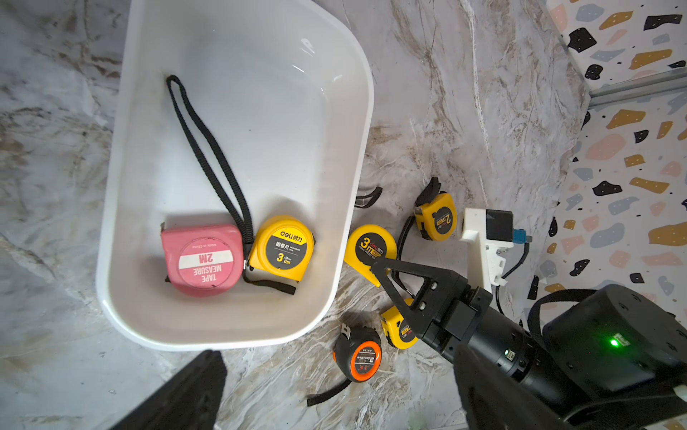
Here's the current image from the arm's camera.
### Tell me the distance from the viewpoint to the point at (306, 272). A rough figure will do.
Around 26 centimeters.

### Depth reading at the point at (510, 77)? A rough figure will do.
The depth is 39 centimeters.

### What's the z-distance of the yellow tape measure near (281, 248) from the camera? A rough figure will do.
It's about 23 centimeters away.

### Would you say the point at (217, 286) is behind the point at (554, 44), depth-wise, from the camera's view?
no

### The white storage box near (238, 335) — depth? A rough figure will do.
Roughly 20 centimeters from the viewpoint.

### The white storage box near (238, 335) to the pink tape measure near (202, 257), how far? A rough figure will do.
They're about 7 centimeters apart.

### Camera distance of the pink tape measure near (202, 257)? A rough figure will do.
Roughly 20 centimeters.

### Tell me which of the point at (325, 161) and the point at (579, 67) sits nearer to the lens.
The point at (325, 161) is in front.

